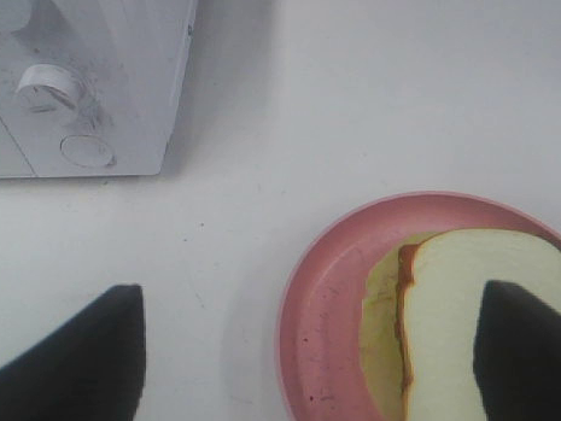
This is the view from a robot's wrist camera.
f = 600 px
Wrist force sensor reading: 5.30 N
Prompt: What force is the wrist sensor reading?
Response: 5.30 N

Prompt: Along the viewing direction, how far away is pixel [379, 320]?
Response: Approximately 37.0 cm

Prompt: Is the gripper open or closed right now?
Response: It is open.

Prompt: hey which is further back, pixel [415, 210] or the spot at [456, 339]
Response: Pixel [415, 210]

Prompt: Under 20 cm from the camera, the round pink plate at [322, 349]?
Response: No

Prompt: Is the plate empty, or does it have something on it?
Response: The plate has something on it, including what looks like a slice of bread.

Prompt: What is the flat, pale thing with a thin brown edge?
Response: It looks like a slice of white bread with a brown crust.

